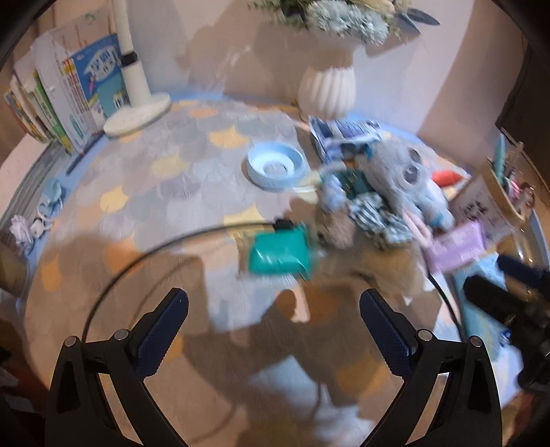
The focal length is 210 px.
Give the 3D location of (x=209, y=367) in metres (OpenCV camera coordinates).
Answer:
(-0.054, 0.119, 0.149)

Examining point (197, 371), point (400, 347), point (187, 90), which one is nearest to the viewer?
point (400, 347)

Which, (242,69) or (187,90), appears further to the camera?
(187,90)

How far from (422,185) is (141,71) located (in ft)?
1.674

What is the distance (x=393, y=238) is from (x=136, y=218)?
0.858 feet

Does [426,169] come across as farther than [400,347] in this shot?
Yes

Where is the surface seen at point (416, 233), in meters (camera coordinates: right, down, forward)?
(0.139, 0.004, 0.171)

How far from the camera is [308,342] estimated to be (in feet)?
0.543

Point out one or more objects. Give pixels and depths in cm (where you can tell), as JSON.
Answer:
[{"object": "white ribbed vase", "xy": [327, 91], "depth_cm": 25.1}, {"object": "grey-blue plush toy", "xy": [406, 175], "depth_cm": 16.1}, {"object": "teal pouch", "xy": [280, 254], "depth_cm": 17.5}, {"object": "black cable", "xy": [144, 254]}, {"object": "checked cloth", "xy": [378, 217], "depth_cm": 16.7}, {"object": "light blue bowl", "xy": [277, 167], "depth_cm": 26.0}]

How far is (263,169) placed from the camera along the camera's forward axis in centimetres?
25.5

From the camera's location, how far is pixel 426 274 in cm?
19.9

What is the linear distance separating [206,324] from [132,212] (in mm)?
158

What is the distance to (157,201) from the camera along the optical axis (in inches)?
8.80

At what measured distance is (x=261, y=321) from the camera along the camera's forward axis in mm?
172

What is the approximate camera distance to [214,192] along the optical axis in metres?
0.235

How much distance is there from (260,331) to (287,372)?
4.4cm

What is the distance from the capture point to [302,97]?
0.282m

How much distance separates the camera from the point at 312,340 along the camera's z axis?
0.546 ft
